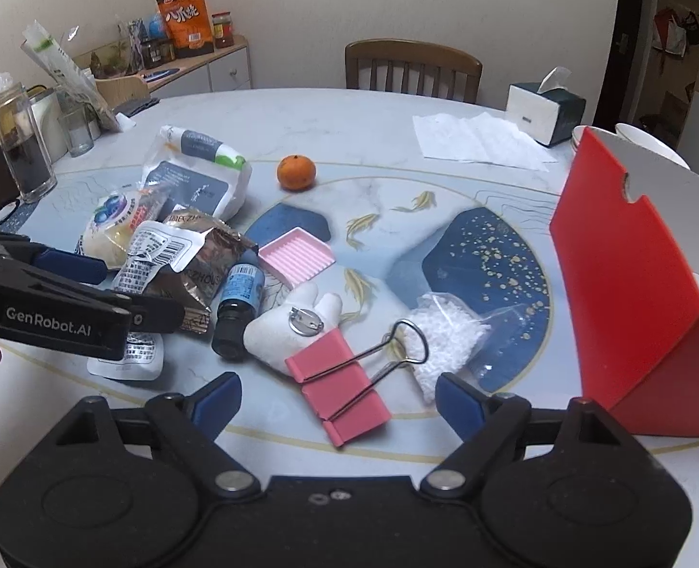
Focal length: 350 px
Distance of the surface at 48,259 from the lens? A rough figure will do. about 6 in
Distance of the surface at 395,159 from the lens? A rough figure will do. about 15 in
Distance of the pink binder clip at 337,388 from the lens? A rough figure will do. about 7 in
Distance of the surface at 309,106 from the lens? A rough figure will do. about 20 in
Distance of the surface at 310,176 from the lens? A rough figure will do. about 13 in
